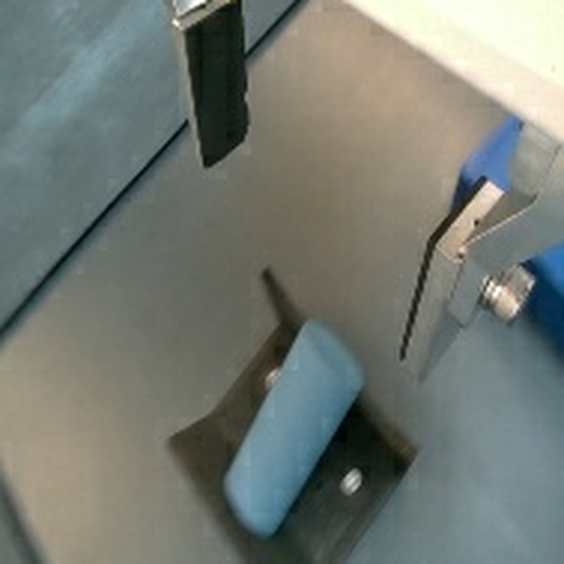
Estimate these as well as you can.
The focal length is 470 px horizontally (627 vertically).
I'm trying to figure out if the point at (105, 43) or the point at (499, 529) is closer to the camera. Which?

The point at (499, 529).

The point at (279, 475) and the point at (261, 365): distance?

3.2 in.

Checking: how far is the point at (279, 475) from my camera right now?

10.7 in.

